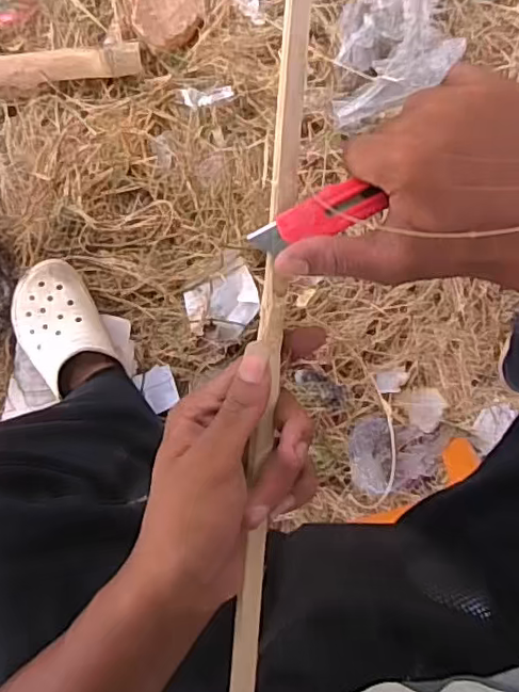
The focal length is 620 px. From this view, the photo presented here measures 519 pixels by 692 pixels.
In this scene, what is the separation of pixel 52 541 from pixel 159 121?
577 mm

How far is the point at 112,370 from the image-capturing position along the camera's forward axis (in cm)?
77.5

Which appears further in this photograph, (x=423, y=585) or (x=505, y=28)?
(x=505, y=28)

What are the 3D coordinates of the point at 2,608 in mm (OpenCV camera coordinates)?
(-162, 164, 400)

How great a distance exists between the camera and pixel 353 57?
2.482ft

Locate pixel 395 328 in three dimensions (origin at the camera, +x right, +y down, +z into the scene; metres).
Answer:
(0.177, -0.024, 0.798)

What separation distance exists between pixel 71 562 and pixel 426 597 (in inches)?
10.14

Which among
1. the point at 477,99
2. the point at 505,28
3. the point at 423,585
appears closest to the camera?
the point at 477,99

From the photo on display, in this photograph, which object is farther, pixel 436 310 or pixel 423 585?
pixel 436 310

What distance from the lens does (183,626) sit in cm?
32.6

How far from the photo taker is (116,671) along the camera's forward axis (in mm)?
334

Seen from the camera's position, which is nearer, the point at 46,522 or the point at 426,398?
the point at 46,522

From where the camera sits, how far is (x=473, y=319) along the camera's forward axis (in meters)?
0.789

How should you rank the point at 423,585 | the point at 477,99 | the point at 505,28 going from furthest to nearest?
1. the point at 505,28
2. the point at 423,585
3. the point at 477,99

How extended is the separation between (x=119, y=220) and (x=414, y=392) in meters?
0.450

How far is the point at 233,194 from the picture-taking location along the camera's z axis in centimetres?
78.7

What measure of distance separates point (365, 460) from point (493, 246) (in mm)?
547

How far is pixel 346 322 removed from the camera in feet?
2.570

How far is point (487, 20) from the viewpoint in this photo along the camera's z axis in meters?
0.754

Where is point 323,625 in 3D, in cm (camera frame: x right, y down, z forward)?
(4.5, 19.3, 44.2)

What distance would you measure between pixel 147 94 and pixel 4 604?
2.097 ft

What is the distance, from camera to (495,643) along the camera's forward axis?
458 mm

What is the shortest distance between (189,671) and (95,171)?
0.602 metres
